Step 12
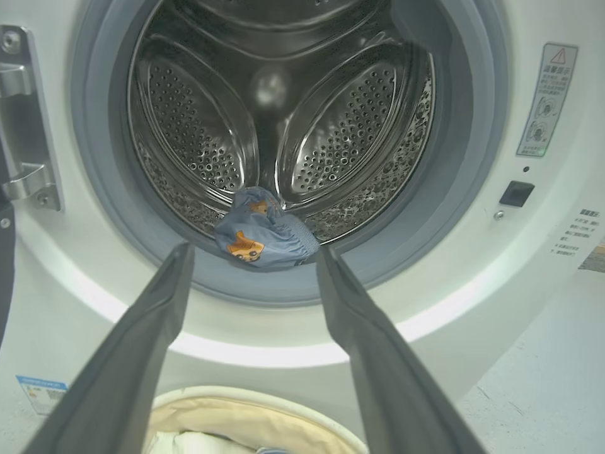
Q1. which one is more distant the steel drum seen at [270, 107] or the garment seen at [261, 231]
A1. Farther: the steel drum

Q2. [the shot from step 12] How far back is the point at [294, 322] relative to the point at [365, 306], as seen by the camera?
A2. By about 28.1 cm.

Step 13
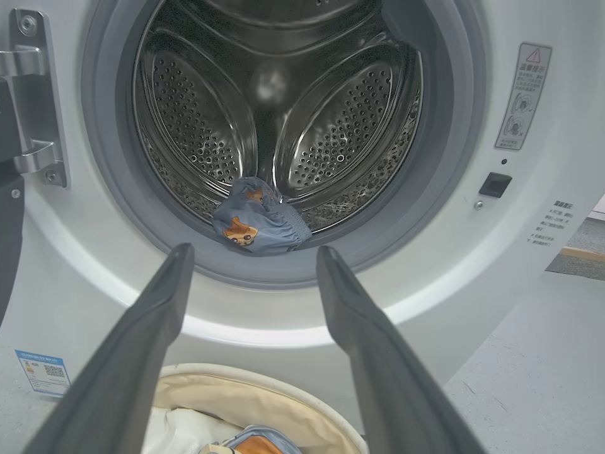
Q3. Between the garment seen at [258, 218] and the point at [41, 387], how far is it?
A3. I'd say 41.8 cm.

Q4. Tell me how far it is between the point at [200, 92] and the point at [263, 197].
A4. About 30.1 cm apart.

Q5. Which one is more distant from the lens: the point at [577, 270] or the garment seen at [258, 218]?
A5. That would be the point at [577, 270].

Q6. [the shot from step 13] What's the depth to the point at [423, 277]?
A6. The camera is 36.3 cm from the point at [423, 277].

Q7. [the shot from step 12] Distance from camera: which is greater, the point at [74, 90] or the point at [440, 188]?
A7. It's the point at [440, 188].

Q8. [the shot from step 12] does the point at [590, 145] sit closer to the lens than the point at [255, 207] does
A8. Yep.

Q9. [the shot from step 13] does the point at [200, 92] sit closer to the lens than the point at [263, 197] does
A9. Nope.

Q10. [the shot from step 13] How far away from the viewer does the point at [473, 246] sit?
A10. I'd say 34.1 cm.

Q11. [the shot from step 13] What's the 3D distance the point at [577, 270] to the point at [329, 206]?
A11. I'd say 120.0 cm.

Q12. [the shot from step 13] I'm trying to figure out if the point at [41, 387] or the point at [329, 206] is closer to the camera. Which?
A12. The point at [41, 387] is the nearer one.

